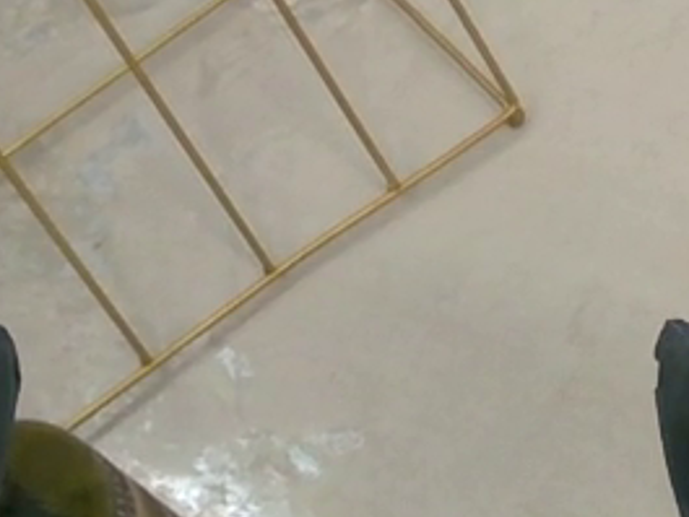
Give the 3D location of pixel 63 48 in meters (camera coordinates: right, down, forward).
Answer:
(-0.189, -0.142, 0.753)

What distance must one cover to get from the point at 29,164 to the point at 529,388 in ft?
1.133

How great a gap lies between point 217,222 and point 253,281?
0.157 ft

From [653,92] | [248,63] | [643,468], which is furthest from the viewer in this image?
[248,63]

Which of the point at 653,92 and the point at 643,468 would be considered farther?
the point at 653,92

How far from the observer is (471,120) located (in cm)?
67.7

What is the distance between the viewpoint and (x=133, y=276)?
0.670m

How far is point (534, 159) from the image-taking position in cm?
65.9

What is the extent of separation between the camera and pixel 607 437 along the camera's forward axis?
58.3 cm

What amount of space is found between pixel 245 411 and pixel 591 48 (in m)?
0.302

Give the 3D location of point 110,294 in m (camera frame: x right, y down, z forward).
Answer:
(-0.138, 0.021, 0.669)

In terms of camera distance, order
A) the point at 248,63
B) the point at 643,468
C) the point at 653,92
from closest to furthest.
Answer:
the point at 643,468, the point at 653,92, the point at 248,63

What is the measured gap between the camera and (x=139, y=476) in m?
0.617

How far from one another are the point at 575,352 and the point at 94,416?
26.7cm

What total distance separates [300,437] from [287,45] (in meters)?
0.260

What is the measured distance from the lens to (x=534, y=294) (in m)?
0.624

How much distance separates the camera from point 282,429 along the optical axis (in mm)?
614

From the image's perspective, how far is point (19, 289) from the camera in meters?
0.680

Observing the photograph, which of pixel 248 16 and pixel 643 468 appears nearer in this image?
pixel 643 468

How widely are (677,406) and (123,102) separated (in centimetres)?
62.4

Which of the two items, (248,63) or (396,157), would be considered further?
(248,63)

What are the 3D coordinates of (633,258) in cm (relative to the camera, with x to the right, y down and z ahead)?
(15.9, 0.0, 62.3)

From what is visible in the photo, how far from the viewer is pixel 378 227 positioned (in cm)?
65.7
